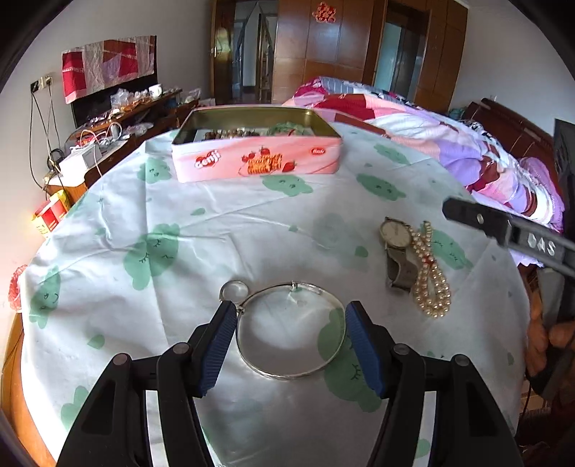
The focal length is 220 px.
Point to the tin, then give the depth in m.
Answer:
[257,143], 0.214 m

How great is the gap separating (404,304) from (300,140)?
0.626 feet

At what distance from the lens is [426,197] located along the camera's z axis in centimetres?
24.2

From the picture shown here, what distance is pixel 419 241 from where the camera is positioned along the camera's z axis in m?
0.177

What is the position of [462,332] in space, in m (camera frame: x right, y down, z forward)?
(0.135, 0.066, 0.123)

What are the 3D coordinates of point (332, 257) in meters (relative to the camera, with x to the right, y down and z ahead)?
(0.033, 0.007, 0.168)

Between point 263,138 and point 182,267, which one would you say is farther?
point 263,138

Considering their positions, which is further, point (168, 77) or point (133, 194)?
point (168, 77)

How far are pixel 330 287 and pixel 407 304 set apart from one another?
6.1cm

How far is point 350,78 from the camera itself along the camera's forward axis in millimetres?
2231

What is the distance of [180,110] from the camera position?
1349 mm

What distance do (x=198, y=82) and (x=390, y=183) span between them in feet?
9.630

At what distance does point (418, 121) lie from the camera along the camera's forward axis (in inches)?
24.12

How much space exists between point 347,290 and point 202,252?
11.1 centimetres

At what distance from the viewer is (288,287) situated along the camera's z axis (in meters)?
0.147

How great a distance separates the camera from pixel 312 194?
0.733 ft

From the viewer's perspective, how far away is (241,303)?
13.6 centimetres

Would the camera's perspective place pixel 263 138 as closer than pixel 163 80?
Yes

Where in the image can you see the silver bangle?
(291, 330)
